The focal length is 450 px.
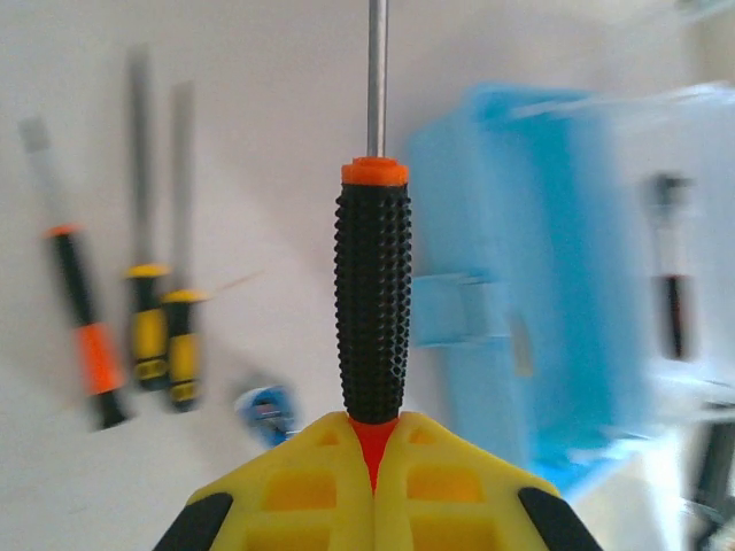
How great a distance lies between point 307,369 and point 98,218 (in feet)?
0.452

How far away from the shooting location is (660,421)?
32.9 centimetres

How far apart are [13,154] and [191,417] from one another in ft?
0.489

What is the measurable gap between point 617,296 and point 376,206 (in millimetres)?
327

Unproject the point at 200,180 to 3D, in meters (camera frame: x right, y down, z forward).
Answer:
(-0.091, -0.051, 0.245)

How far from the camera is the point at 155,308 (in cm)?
21.8

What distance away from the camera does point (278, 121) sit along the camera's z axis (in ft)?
0.892

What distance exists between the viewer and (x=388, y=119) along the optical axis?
317 millimetres

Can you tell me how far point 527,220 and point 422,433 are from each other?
33.6 centimetres

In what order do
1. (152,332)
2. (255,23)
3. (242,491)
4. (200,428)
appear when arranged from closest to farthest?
(242,491)
(152,332)
(200,428)
(255,23)

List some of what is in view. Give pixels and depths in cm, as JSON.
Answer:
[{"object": "screwdriver", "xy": [373, 299], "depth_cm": 7.9}]

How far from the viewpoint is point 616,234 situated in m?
0.336

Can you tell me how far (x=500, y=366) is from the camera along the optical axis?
0.268 m

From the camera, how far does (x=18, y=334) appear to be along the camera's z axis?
7.81 inches

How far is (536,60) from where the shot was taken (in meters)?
0.412

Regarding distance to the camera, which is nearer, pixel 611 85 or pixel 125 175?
pixel 125 175

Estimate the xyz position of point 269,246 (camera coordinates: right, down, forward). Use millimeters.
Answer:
(-58, -17, 264)

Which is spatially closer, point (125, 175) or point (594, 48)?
point (125, 175)
